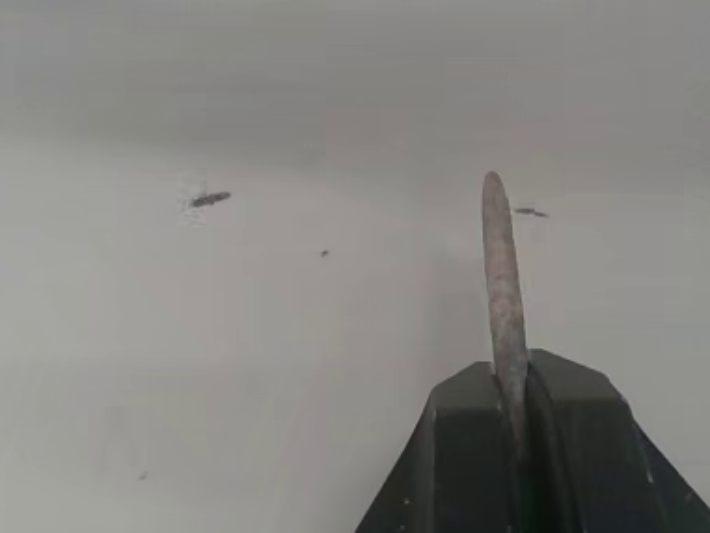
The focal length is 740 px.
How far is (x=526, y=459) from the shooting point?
76 mm

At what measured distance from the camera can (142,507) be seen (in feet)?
0.36

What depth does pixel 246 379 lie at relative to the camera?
12.2 centimetres

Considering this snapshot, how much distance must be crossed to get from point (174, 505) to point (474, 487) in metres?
0.06

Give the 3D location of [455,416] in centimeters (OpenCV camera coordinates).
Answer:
(1.0, 1.5, 7.3)

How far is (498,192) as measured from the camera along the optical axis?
13.1 cm

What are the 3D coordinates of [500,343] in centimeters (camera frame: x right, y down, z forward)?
(1.9, 1.0, 9.5)

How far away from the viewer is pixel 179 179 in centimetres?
15.1

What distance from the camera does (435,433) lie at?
0.232 feet

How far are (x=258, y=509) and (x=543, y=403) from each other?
52mm

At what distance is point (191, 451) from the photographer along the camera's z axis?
11.6 cm

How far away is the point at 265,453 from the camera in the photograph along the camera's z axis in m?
0.11

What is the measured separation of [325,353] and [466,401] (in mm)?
49

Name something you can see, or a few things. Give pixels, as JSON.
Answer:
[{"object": "lace", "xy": [500, 291]}]
